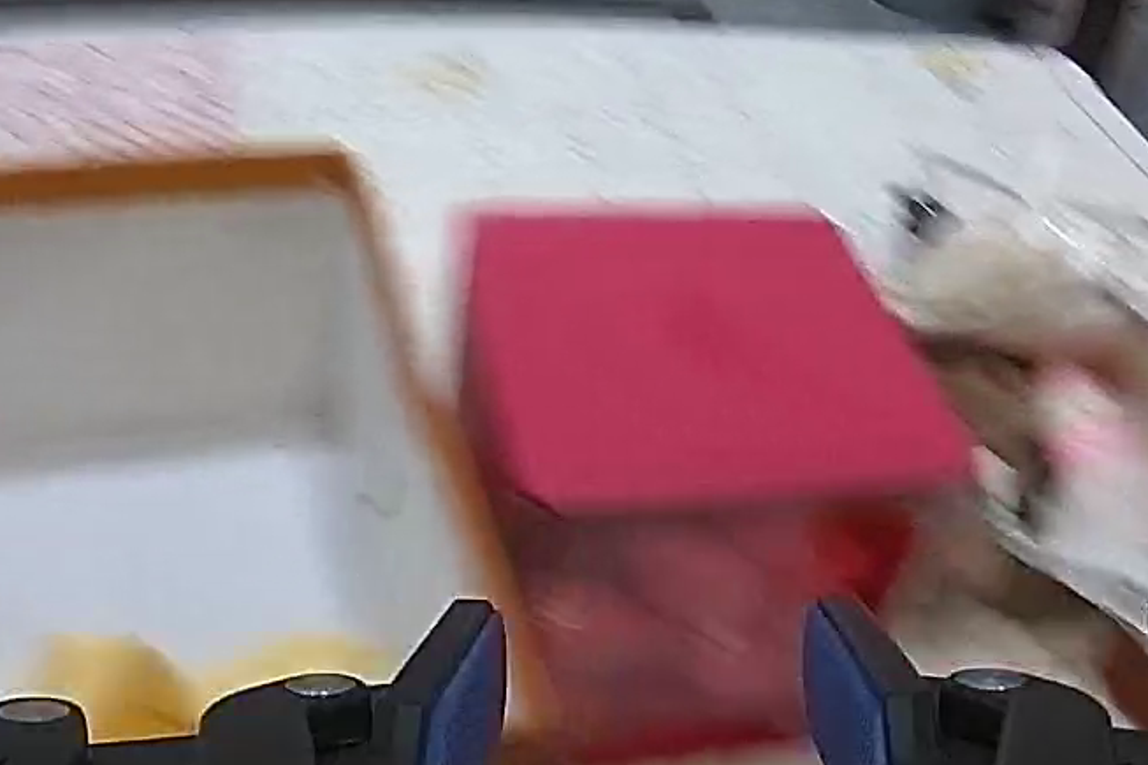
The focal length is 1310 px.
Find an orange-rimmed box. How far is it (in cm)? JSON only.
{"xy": [74, 398], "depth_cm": 39.0}
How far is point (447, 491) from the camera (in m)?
0.280
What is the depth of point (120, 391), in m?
0.395
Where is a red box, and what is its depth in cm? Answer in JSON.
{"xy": [709, 438], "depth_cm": 30.2}
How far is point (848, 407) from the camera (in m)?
0.320
